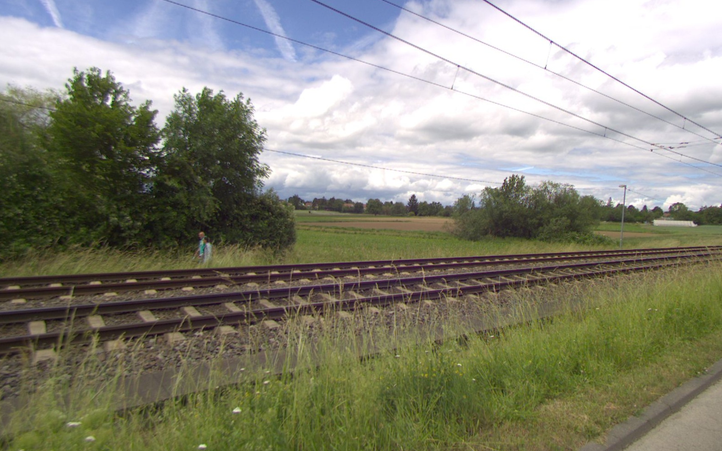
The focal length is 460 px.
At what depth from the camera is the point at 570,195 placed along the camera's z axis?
63910 mm

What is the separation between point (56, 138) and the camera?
17.3 metres

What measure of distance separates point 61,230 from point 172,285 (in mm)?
10373

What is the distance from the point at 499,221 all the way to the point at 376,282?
200 feet

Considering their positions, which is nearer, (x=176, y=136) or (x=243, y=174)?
(x=176, y=136)

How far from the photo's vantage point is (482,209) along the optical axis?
241 feet

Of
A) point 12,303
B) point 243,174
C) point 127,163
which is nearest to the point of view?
point 12,303

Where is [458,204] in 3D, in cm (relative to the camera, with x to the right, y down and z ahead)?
(1564, -319, 7194)

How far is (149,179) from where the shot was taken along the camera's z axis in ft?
59.0

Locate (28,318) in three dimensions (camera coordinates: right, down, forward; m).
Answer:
(-4.43, 1.20, 6.30)

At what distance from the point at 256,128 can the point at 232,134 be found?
1.17 meters

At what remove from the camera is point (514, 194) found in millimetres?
66025

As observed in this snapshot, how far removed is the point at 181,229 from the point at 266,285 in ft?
37.1

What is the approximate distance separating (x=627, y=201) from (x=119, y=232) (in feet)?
118

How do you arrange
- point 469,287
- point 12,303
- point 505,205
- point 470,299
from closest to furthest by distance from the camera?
1. point 12,303
2. point 470,299
3. point 469,287
4. point 505,205

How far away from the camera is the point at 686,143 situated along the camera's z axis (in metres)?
23.7

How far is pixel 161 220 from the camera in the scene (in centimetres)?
1899

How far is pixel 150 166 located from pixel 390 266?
11724 millimetres

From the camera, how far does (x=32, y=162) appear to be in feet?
53.3

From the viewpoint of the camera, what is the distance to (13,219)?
15988 mm

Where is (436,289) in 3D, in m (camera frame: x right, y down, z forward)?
(1.50, 1.22, 8.97)

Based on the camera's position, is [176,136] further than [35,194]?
Yes

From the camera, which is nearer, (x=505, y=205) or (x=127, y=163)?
(x=127, y=163)
